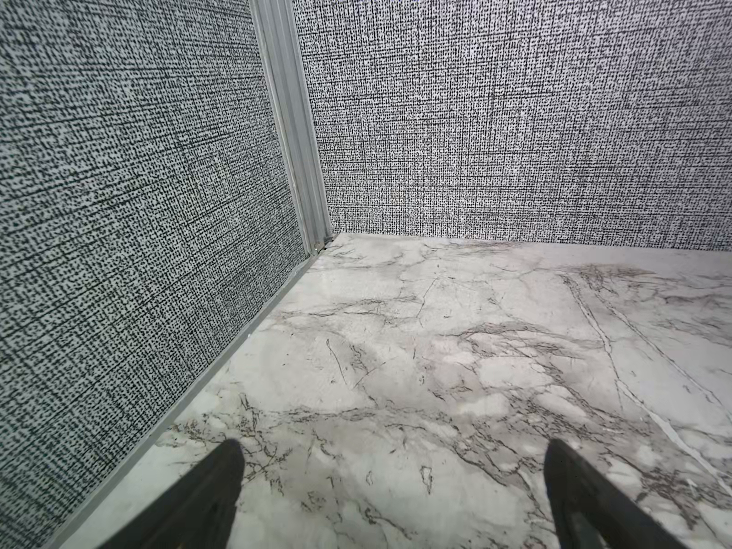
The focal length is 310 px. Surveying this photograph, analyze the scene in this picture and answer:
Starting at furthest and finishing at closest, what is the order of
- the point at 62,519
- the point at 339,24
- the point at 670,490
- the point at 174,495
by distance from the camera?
1. the point at 339,24
2. the point at 62,519
3. the point at 670,490
4. the point at 174,495

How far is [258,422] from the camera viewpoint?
0.792 feet

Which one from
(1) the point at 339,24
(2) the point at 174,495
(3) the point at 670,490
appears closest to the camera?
(2) the point at 174,495

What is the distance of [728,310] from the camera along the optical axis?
0.902 feet

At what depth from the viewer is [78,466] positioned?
26.1cm

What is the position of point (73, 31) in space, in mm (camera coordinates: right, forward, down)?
(-229, 262, -180)

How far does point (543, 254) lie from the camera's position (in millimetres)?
400

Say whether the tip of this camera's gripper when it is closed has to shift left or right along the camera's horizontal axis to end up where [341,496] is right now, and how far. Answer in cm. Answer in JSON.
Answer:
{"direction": "left", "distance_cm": 2.1}

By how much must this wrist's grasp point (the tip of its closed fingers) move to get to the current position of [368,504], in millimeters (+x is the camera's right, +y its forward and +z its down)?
(-5, 91, 79)

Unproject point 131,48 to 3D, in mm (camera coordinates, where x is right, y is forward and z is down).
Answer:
(-214, 301, -194)

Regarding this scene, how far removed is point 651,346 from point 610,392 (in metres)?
0.07

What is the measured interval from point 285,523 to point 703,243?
582mm

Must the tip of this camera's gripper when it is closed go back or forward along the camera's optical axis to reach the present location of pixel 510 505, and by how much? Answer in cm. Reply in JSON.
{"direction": "forward", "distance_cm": 7.9}

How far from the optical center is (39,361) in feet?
0.80

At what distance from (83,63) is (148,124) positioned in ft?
0.18

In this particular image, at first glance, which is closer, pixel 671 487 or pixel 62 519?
pixel 671 487

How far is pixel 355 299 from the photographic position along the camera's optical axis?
14.11 inches

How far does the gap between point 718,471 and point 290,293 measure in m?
0.39

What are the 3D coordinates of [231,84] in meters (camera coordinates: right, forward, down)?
(-0.168, 0.404, -0.225)

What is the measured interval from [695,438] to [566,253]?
0.25m

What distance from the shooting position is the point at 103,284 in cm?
28.4

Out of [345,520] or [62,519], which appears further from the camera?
[62,519]

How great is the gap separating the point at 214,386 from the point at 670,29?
1.949 ft

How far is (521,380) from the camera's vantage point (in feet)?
0.80

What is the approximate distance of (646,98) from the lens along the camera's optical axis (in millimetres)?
357

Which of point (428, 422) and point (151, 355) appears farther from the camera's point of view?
point (151, 355)

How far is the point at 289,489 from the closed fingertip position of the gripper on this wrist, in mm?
139
